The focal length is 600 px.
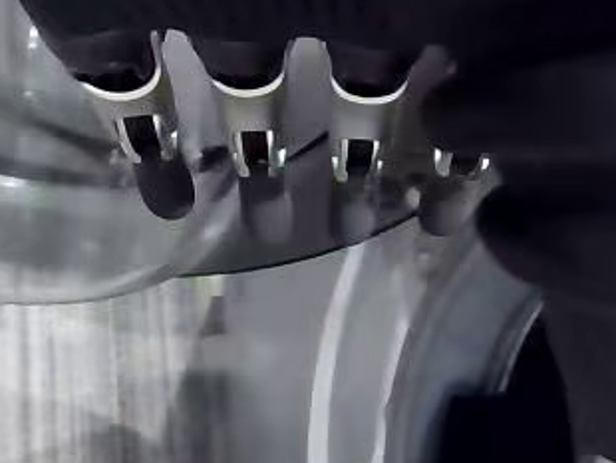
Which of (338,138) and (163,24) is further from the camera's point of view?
(338,138)

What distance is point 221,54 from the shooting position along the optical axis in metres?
0.120

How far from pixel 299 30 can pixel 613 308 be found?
52 mm

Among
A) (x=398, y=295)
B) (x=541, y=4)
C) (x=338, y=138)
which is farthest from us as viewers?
(x=398, y=295)

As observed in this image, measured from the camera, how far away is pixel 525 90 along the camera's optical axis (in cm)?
6.1

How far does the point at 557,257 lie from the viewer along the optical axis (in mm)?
67

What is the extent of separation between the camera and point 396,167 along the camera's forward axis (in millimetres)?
177

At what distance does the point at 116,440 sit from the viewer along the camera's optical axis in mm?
567

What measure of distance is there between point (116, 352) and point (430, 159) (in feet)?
1.644

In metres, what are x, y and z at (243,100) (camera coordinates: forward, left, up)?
(0.142, 0.014, 0.028)

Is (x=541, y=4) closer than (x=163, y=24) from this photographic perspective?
Yes

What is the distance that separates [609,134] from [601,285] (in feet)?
0.055

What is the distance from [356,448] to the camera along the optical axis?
0.326m

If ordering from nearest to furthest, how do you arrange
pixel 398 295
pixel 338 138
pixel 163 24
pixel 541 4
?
pixel 541 4 < pixel 163 24 < pixel 338 138 < pixel 398 295

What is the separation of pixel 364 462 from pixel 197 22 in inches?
11.32

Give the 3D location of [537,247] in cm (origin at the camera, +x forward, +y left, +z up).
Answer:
(6.9, -2.7, -0.2)

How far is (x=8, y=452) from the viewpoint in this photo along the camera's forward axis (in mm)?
536

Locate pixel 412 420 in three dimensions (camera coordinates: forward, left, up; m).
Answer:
(0.316, -0.057, -0.104)

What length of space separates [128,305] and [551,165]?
599mm

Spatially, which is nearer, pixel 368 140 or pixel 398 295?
pixel 368 140

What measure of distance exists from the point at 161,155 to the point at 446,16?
107mm

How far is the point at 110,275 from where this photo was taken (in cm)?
27.1

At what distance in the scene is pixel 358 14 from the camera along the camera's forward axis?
0.073 metres
